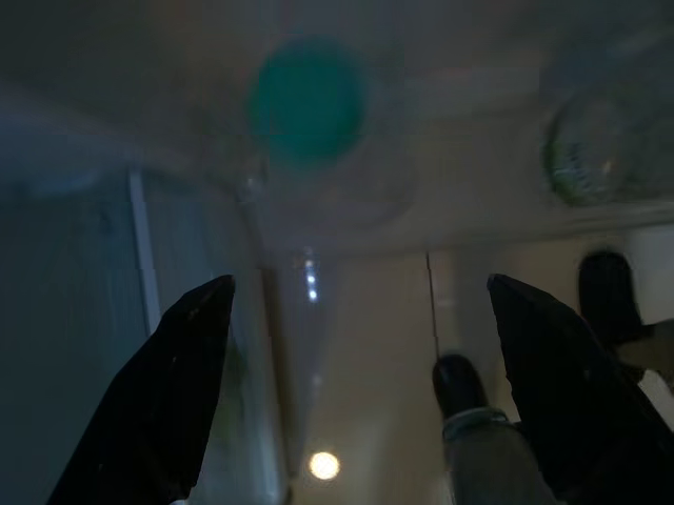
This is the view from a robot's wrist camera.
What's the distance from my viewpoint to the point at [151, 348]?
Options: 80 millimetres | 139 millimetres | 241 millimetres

80 millimetres

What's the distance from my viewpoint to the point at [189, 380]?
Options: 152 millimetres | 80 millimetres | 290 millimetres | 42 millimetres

80 millimetres

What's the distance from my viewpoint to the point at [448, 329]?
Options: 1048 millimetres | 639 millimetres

639 millimetres

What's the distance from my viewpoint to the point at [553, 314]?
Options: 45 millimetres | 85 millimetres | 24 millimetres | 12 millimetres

85 millimetres

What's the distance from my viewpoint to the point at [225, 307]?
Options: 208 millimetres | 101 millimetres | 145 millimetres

101 millimetres

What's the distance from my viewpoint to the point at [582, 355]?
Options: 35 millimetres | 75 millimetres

75 millimetres

